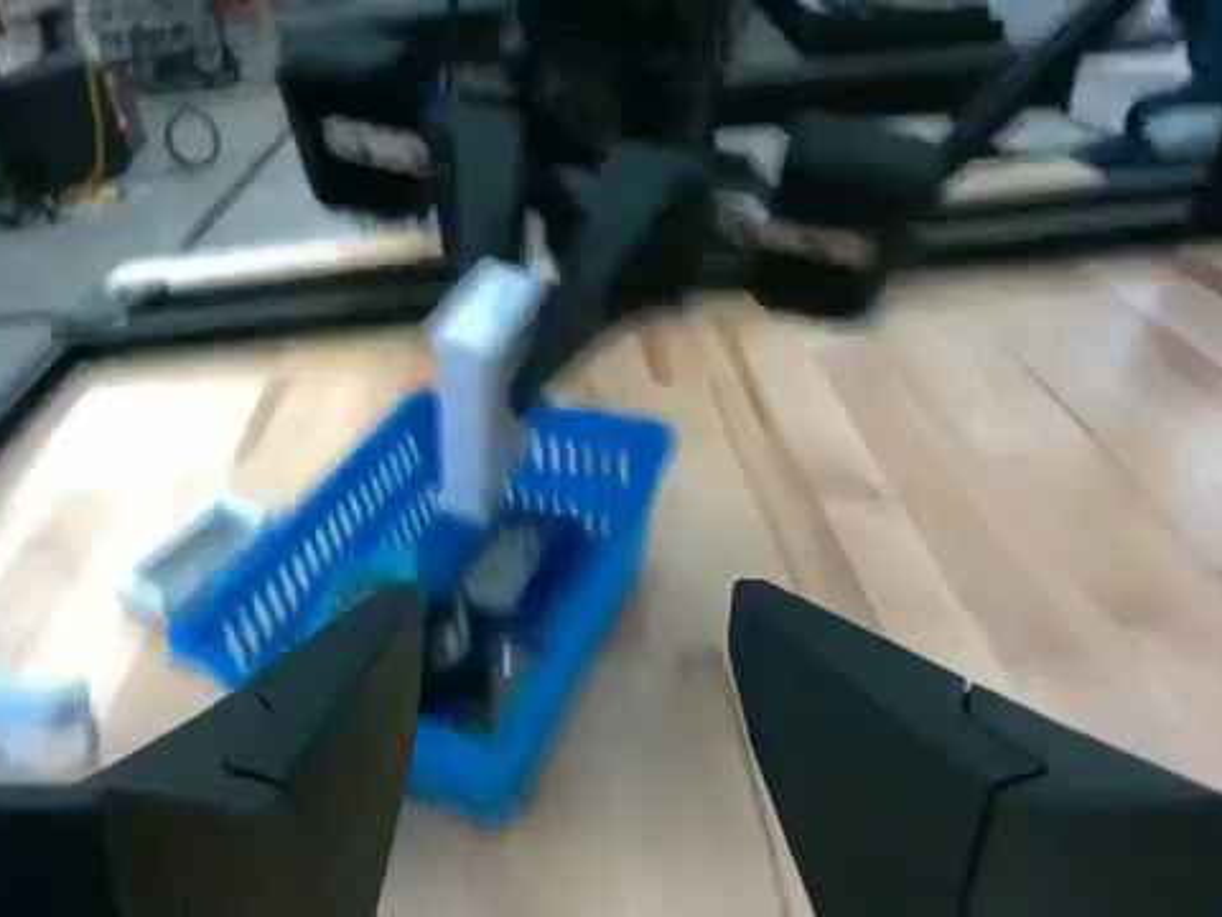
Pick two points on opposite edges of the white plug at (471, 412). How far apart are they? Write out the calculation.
True span: about 6.8 cm
Opposite edges: (456, 514), (495, 260)
Apparent span = sqrt((495 - 456)^2 + (514 - 260)^2) = 257 px
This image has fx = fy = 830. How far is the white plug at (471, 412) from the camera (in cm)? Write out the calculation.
Depth = focal length * true span / apparent span = 830 * 6.8 / 257 = 22.0 cm
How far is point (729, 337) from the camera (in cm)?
46.2
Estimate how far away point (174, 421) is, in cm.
46.1
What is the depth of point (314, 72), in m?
0.242
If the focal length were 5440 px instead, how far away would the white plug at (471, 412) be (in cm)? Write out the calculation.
Depth = focal length * true span / apparent span = 5440 * 6.8 / 257 = 143.9 cm
